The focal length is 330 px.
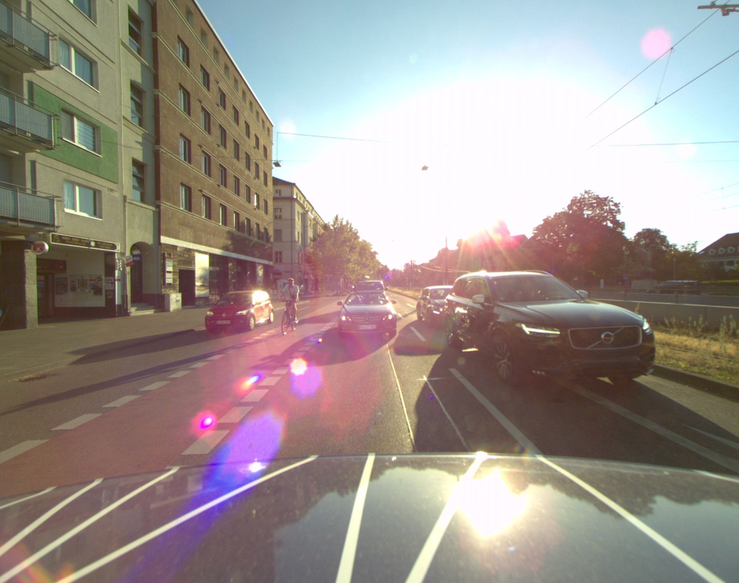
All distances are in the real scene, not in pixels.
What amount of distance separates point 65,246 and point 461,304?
14.9 m

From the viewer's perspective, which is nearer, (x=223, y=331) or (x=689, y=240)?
(x=223, y=331)

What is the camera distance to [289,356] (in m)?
7.93

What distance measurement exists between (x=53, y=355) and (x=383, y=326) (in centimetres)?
850

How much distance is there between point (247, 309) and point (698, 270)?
332 ft

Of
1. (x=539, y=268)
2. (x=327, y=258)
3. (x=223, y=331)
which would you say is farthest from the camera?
(x=539, y=268)

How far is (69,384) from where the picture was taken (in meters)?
6.30

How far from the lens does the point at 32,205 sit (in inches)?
423

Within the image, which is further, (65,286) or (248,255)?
(248,255)

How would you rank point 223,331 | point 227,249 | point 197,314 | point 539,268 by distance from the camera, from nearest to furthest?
point 223,331
point 197,314
point 227,249
point 539,268

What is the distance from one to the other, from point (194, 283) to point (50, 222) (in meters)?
11.0

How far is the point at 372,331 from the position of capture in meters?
9.71

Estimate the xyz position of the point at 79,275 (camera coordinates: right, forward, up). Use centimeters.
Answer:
(-1372, 1557, 74)

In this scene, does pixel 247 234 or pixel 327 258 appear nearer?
pixel 247 234

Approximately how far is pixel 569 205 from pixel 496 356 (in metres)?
74.0

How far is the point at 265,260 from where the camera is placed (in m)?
36.2

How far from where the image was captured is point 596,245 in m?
60.6

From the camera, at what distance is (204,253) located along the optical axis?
23120mm

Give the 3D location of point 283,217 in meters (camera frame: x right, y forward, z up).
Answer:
(-13.32, 50.90, 11.53)

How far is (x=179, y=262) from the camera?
66.3 feet

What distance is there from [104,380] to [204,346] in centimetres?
333

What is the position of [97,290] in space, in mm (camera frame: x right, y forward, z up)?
(-12877, 15586, 49)

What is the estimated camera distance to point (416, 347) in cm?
872
